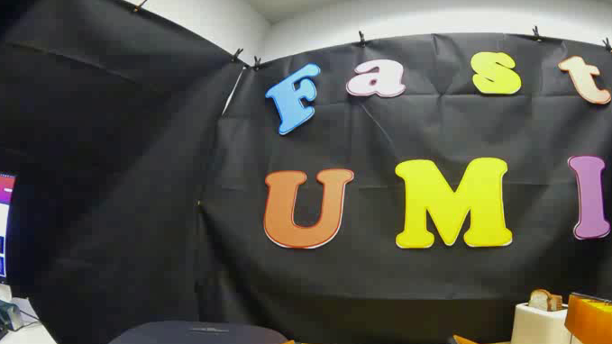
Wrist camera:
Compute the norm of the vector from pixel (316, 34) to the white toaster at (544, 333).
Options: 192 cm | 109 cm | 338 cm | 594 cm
192 cm
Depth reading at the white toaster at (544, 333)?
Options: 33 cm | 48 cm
33 cm
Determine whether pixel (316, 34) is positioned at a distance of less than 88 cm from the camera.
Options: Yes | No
No
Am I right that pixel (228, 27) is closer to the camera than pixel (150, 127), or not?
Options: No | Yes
No
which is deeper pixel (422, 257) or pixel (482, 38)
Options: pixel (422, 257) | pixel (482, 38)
pixel (482, 38)
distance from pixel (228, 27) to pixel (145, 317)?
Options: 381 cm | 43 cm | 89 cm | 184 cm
184 cm
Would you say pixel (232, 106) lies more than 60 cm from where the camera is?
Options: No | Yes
Yes
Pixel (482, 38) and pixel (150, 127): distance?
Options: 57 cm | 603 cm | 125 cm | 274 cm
125 cm
